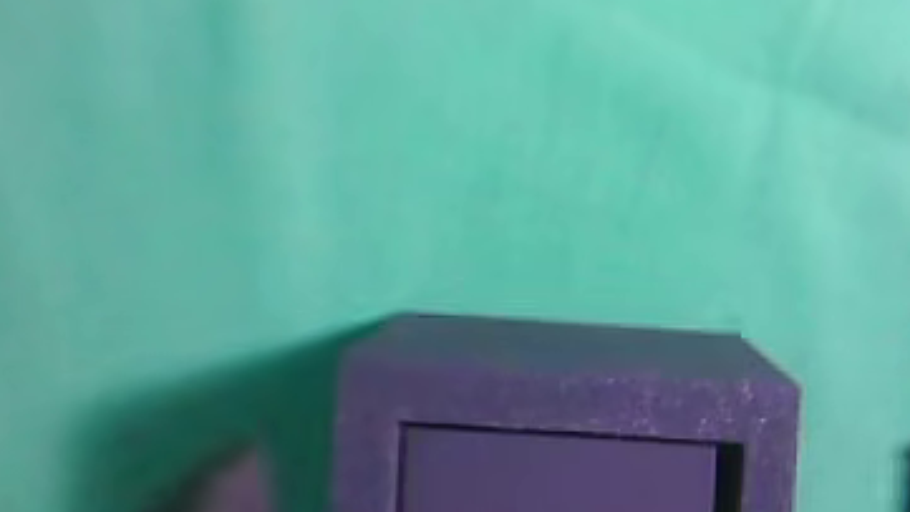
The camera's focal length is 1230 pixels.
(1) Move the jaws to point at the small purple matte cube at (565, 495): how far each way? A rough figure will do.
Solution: In the wrist camera view, aligning the jaws with the small purple matte cube at (565, 495) takes a move of 0 inches to the left and 3 inches down.
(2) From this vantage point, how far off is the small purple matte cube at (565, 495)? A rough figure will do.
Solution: The image puts the small purple matte cube at (565, 495) at a depth of 9 inches.
